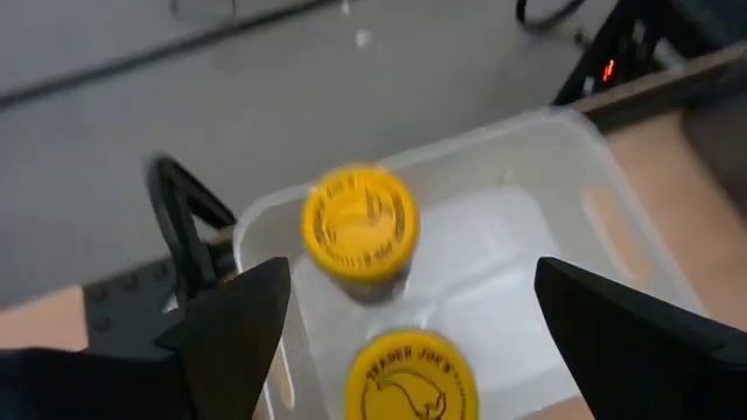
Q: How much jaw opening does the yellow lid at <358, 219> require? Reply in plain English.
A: A gripper closing on the yellow lid at <358, 219> needs an opening of about 1.9 in.
